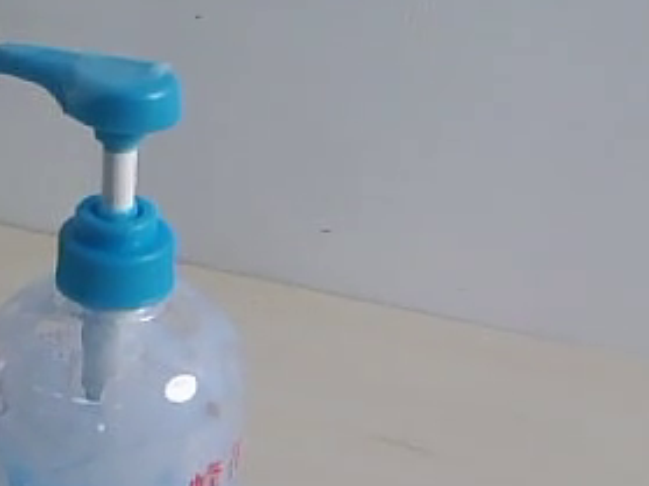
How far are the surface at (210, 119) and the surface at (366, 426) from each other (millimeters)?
211

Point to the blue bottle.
(103, 417)

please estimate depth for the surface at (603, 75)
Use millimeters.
636

